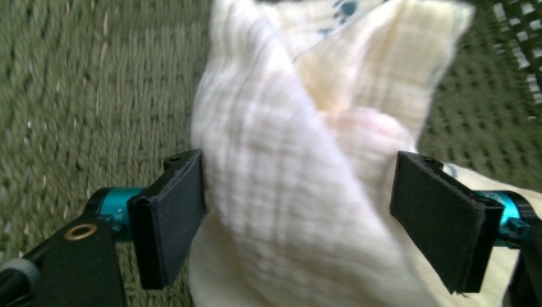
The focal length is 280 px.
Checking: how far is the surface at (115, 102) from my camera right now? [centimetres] 14.8 cm
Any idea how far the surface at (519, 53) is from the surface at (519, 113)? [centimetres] 4.3 cm
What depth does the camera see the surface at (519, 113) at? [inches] 6.1 in
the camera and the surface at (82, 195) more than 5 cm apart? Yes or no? yes
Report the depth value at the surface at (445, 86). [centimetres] 15.8 cm
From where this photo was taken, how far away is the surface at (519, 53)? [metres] 0.169 m
